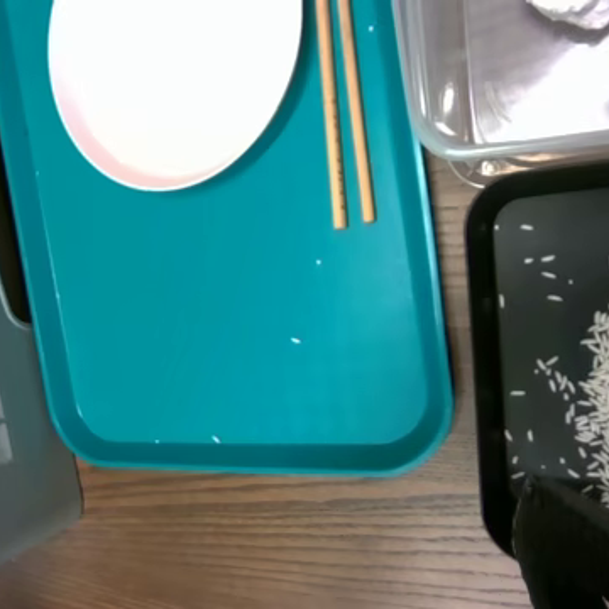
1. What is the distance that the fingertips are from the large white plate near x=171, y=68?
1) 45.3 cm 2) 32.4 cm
2) 32.4 cm
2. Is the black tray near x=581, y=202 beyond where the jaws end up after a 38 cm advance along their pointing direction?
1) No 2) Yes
1) No
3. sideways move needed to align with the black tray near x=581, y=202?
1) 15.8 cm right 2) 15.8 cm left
1) 15.8 cm right
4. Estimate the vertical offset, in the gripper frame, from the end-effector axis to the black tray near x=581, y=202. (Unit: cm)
0.6 cm up
